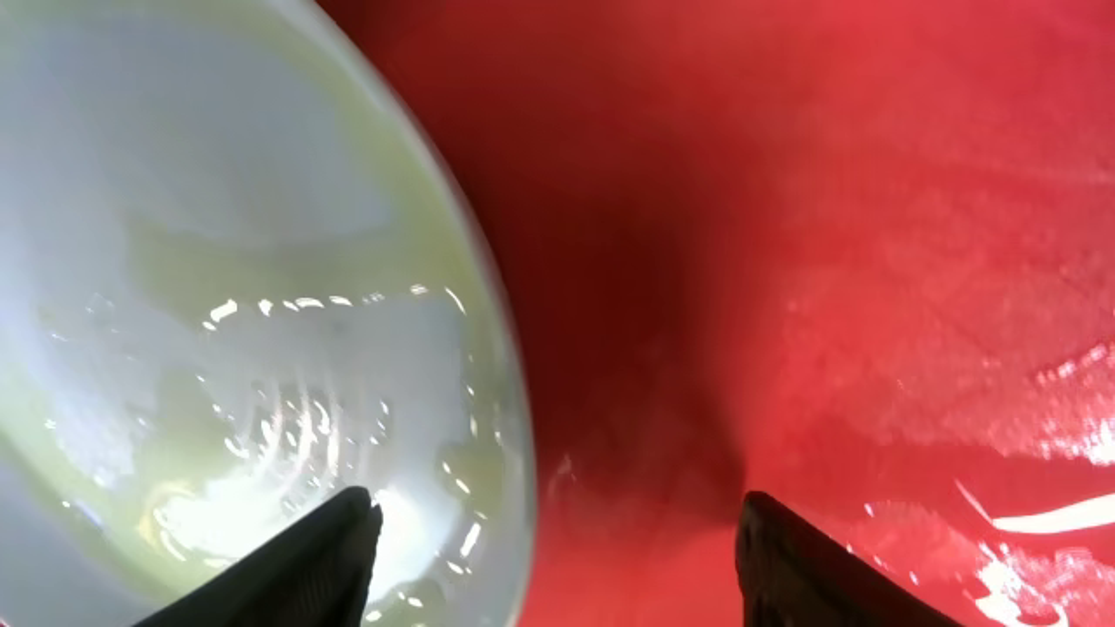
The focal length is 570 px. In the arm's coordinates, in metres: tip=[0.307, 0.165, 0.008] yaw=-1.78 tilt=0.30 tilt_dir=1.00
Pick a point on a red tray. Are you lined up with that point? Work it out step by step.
Red tray: pixel (837, 227)
Going straight down, the gripper lands at: (574, 468)
Offset right in the image ≈ 0.040 m
Offset up in the image ≈ 0.049 m
Image right, in the arm's axes = (cos(yaw), sin(yaw)) = (cos(-1.78), sin(-1.78)) = (-0.208, -0.978)
Image up, in the arm's axes = (-sin(yaw), cos(yaw)) = (0.978, -0.208)
Move = offset right * image right + offset up * image up = 0.040 * (-0.208, -0.978) + 0.049 * (0.978, -0.208) = (0.040, -0.049) m
Goal = tip + move = (0.307, 0.165) + (0.040, -0.049) = (0.347, 0.116) m
Length of the move = sqrt(0.040^2 + (-0.049)^2) = 0.063 m
Lined up (within 0.02 m)? 0.063 >= 0.02, so no
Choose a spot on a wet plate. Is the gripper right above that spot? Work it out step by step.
Wet plate: pixel (208, 262)
Going straight down, the gripper lands at: (574, 468)
Offset right in the image ≈ -0.069 m
Offset up in the image ≈ 0.039 m
Image right, in the arm's axes = (cos(yaw), sin(yaw)) = (cos(-1.78), sin(-1.78)) = (-0.208, -0.978)
Image up, in the arm's axes = (-sin(yaw), cos(yaw)) = (0.978, -0.208)
Move = offset right * image right + offset up * image up = -0.069 * (-0.208, -0.978) + 0.039 * (0.978, -0.208) = (0.052, 0.059) m
Goal = tip + move = (0.307, 0.165) + (0.052, 0.059) = (0.359, 0.224) m
Length of the move = sqrt(0.052^2 + 0.059^2) = 0.079 m
Lined up (within 0.02 m)? 0.079 >= 0.02, so no
